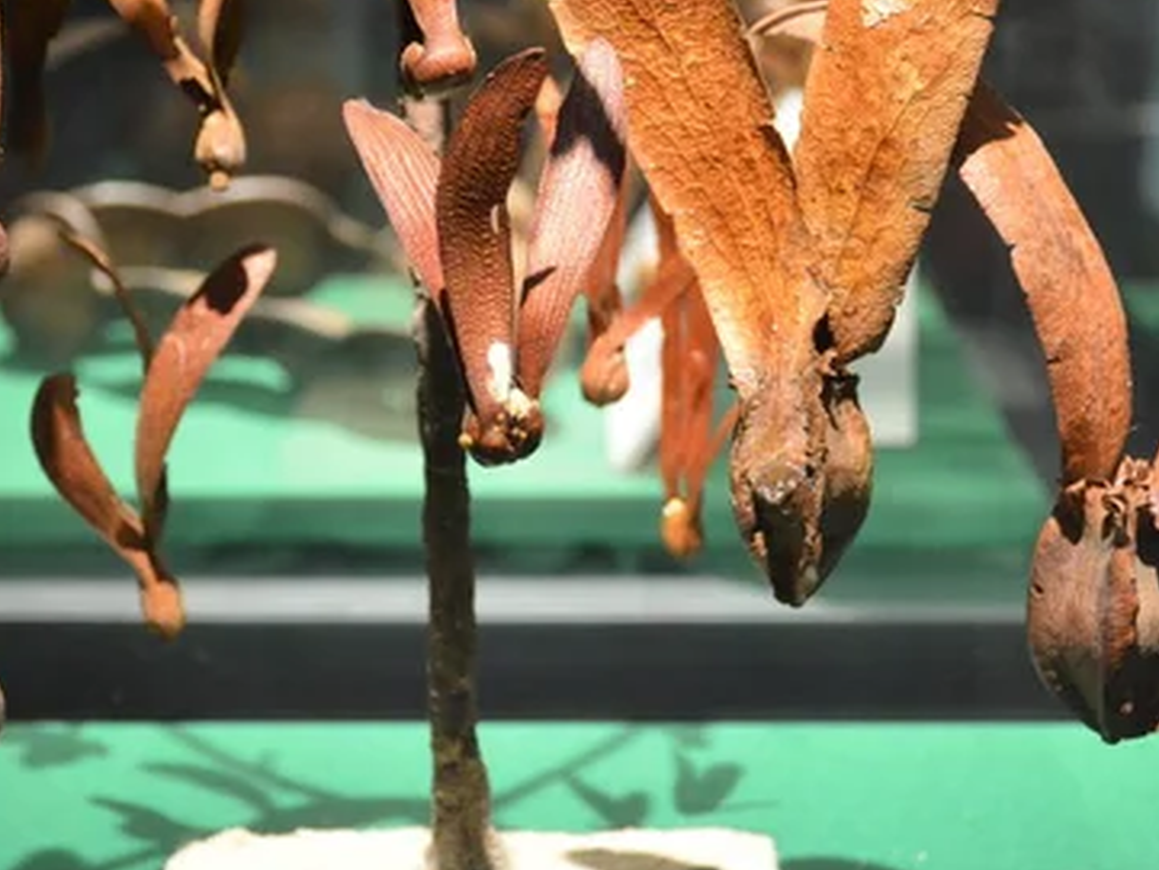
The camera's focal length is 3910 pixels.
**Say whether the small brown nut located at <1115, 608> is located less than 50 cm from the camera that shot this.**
No

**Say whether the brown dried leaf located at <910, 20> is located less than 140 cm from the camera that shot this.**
Yes

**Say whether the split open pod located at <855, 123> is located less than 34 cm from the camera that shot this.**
No

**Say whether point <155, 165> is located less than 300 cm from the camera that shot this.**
Yes

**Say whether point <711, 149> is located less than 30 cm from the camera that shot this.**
No

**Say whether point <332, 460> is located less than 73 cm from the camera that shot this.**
No

